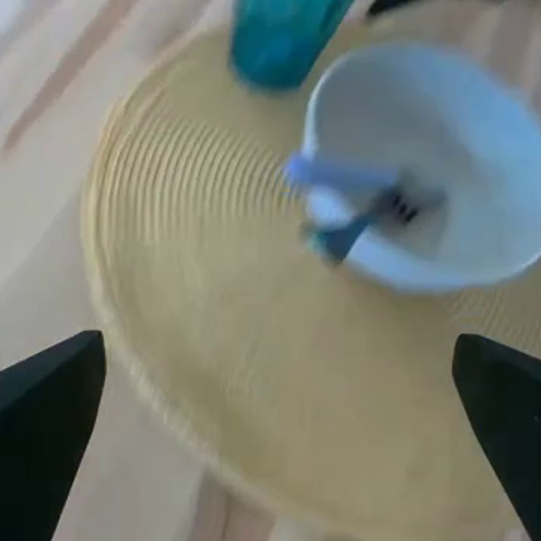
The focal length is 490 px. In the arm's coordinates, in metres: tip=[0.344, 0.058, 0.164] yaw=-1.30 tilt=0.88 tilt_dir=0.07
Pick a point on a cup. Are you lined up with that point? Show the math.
Cup: at (283, 29)
Spot straight below the gripper: (193, 466)
Gap right in the picture ≈ 0.034 m
Gap up in the picture ≈ 0.251 m
Picture right, in the arm's axes = (cos(yaw), sin(yaw)) = (cos(-1.30), sin(-1.30)) = (0.267, -0.964)
Picture up, in the arm's axes = (-sin(yaw), cos(yaw)) = (0.964, 0.267)
Move = gap right × picture right + gap up × picture up = 0.034 × (0.267, -0.964) + 0.251 × (0.964, 0.267) = (0.251, 0.034) m
New position = tip + move = (0.344, 0.058) + (0.251, 0.034) = (0.595, 0.092) m
Distance to move = √(0.251² + 0.034²) = 0.253 m
Lined up (within 0.02 m)? 0.253 ≥ 0.02, so no
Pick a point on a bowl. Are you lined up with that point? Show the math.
Bowl: at (414, 113)
Spot straight below the gripper: (193, 466)
Gap right in the picture ≈ 0.128 m
Gap up in the picture ≈ 0.214 m
Picture right, in the arm's axes = (cos(yaw), sin(yaw)) = (cos(-1.30), sin(-1.30)) = (0.267, -0.964)
Picture up, in the arm's axes = (-sin(yaw), cos(yaw)) = (0.964, 0.267)
Move = gap right × picture right + gap up × picture up = 0.128 × (0.267, -0.964) + 0.214 × (0.964, 0.267) = (0.240, -0.066) m
New position = tip + move = (0.344, 0.058) + (0.240, -0.066) = (0.584, -0.008) m
Distance to move = √(0.240² + (-0.066)²) = 0.249 m
Lined up (within 0.02 m)? 0.249 ≥ 0.02, so no
